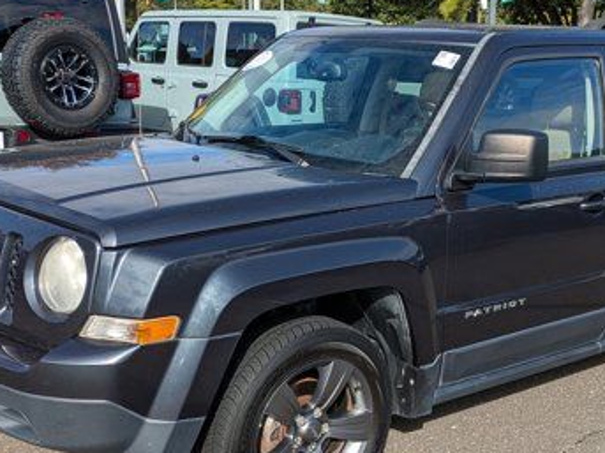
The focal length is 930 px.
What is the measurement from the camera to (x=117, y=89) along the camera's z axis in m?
7.91

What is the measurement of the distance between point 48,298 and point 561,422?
2.56 m

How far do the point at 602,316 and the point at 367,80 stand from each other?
5.17 feet

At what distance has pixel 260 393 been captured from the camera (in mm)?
3058

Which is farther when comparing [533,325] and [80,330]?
[533,325]

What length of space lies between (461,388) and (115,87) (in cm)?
496

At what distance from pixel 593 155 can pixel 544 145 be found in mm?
858

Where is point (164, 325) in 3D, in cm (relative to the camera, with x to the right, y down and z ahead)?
(-42, 30, 285)

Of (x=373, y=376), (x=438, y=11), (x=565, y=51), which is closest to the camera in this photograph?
(x=373, y=376)

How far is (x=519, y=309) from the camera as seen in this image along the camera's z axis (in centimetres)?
389

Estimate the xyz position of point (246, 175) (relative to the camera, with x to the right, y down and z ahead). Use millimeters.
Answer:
(-205, -186, 3449)

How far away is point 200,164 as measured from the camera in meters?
3.64

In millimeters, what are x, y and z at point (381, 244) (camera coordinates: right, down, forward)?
(283, 63, 3308)

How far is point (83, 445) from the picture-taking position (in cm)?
289

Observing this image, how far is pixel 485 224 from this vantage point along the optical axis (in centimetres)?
366

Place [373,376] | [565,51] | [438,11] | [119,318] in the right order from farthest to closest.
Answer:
[438,11] > [565,51] > [373,376] > [119,318]

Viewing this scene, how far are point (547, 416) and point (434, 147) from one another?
1.63 m

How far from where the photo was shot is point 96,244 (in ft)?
9.37

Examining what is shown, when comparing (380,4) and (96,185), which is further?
(380,4)

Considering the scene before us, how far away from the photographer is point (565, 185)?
400 cm

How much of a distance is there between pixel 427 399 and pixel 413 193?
2.71ft

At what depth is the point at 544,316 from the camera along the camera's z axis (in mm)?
4012
